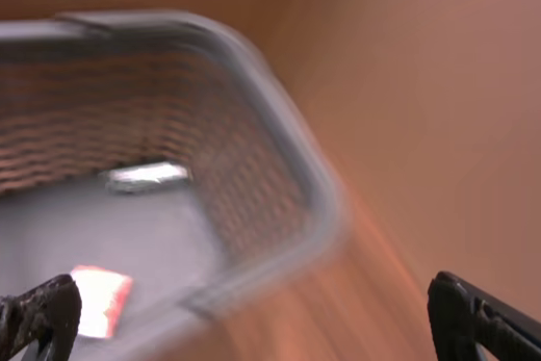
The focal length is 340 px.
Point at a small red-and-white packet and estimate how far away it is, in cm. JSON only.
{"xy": [103, 284], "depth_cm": 42.7}
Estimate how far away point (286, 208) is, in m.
0.372
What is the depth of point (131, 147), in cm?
49.3
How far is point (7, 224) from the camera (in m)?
0.436
